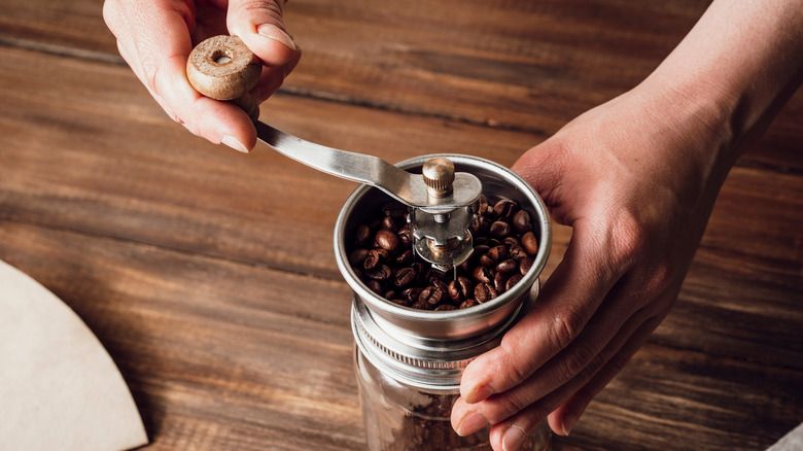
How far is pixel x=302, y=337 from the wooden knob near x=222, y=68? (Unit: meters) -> 0.188m
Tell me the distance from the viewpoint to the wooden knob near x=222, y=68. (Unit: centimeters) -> 34.1cm
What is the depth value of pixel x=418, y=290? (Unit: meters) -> 0.360m
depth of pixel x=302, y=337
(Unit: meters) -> 0.501m
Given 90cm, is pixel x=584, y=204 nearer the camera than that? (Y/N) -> Y
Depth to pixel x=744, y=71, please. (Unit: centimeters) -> 41.2cm
